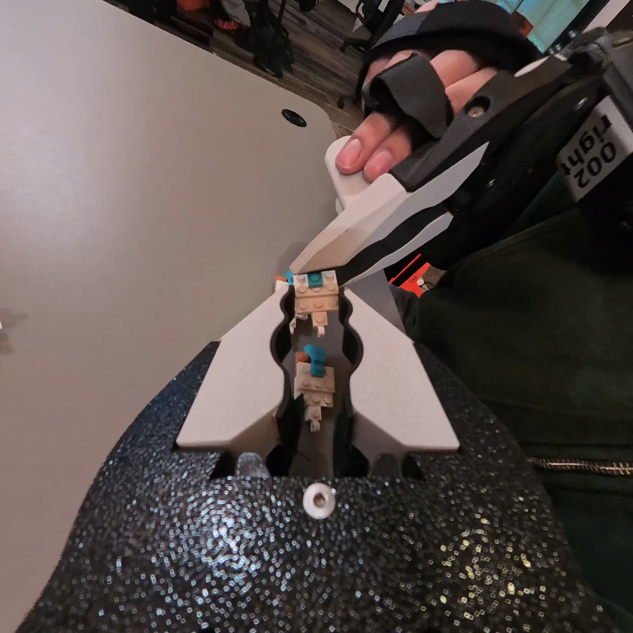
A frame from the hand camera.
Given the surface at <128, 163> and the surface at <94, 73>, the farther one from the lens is the surface at <94, 73>.
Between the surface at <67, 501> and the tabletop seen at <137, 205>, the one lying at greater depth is the tabletop seen at <137, 205>.
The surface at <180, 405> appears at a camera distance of 7.2 centimetres.
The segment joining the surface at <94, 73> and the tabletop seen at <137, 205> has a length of 15.2 centimetres.
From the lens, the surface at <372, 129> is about 13.1 centimetres away.
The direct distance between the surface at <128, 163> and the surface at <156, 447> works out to 21.5 centimetres.
